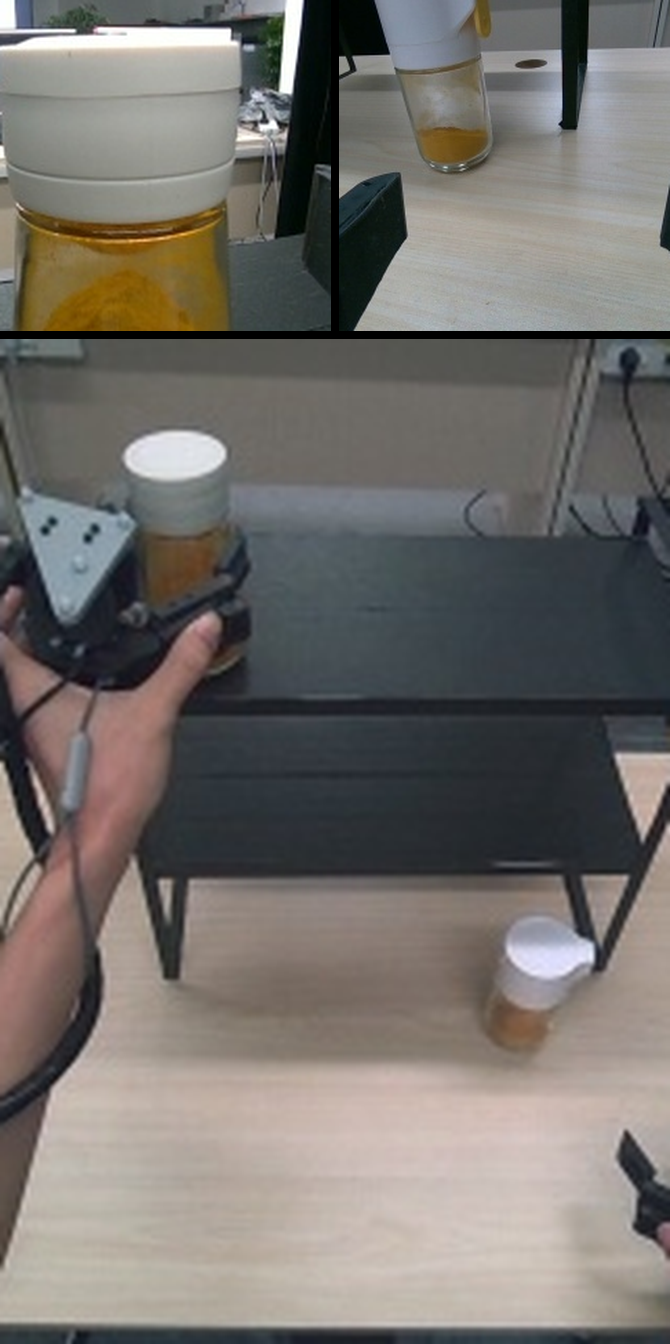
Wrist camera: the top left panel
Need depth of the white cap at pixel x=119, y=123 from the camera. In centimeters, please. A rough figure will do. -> approximately 7 cm
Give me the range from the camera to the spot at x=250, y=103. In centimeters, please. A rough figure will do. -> approximately 184 cm
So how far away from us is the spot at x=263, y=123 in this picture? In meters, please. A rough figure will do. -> approximately 1.73 m
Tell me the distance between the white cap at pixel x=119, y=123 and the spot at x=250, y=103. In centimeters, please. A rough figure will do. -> approximately 182 cm
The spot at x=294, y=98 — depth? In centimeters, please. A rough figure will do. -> approximately 125 cm
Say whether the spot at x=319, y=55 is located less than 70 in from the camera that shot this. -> yes
